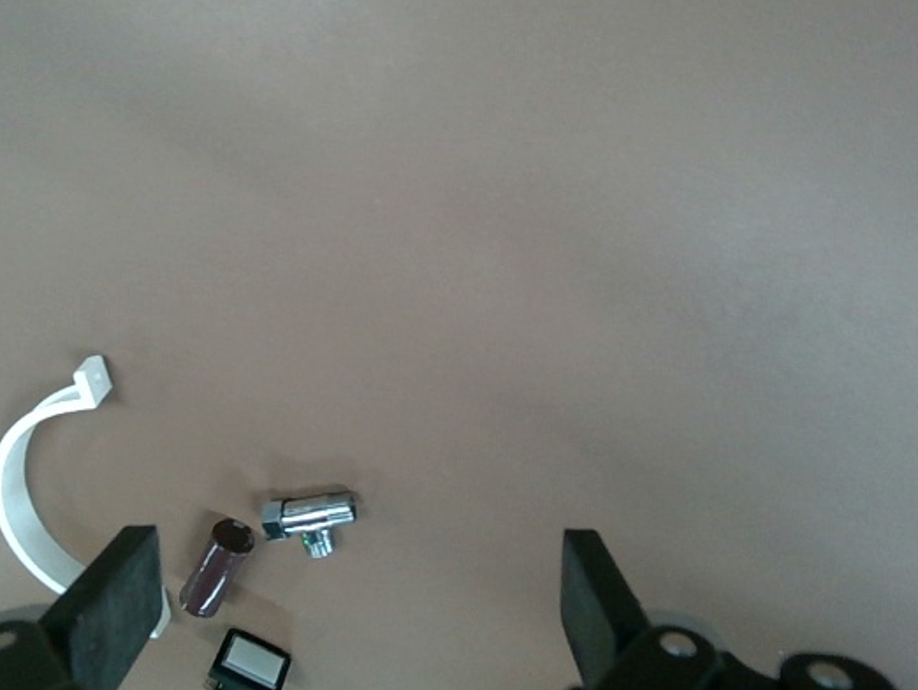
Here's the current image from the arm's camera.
Input: The brown cylinder near 213,564: still ahead of the fingertips after they advance 110 millimetres in the direction they face?
Output: Yes
Input: Does the TCP fall short of the small black switch near 248,671 after 200 millimetres along its heading?
Output: Yes
Input: How far must the arm move sideways so the gripper is aligned with the chrome fitting near 310,514? I need it in mm. Digits only. Positive means right.
Output: -49
Input: How far is the small black switch near 248,671 from the tool's pointing line, up or down, in the wrist camera image? I need it in mm. Digits only. Count down as positive.
Output: +211
Input: How far left/right must the TCP travel to sit in line with the brown cylinder near 213,564? I need it in mm. Digits only. Positive means right.
Output: -112
